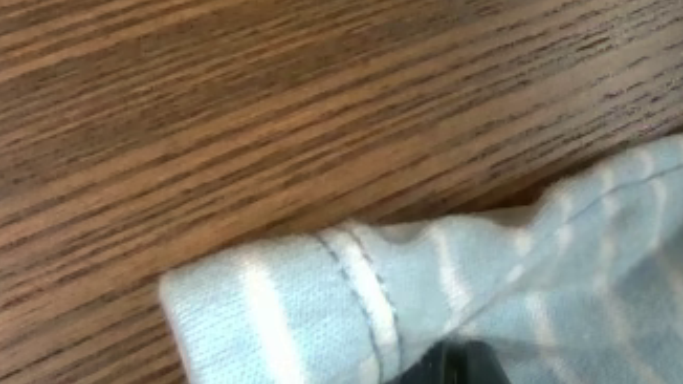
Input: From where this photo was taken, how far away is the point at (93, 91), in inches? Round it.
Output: About 4in.
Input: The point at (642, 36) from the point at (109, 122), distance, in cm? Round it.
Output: About 9cm.
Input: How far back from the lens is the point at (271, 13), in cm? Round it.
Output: About 10cm.
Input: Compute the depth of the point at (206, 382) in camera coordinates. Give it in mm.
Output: About 94mm.
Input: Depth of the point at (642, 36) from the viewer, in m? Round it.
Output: About 0.11m.
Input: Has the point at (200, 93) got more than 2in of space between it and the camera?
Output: Yes.
